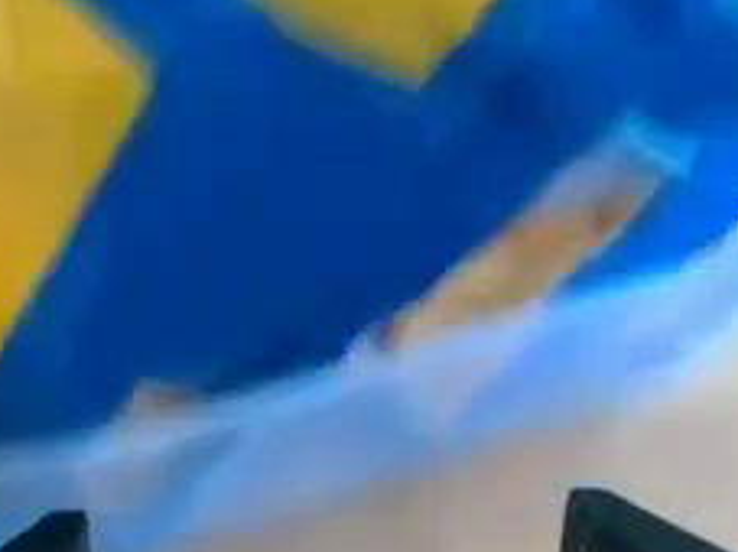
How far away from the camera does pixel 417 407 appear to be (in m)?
0.183

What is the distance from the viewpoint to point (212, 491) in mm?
166

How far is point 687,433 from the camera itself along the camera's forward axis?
0.202m

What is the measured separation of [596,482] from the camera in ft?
0.624

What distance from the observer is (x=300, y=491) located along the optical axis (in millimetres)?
172

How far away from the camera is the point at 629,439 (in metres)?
0.197

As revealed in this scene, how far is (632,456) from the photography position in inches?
7.69
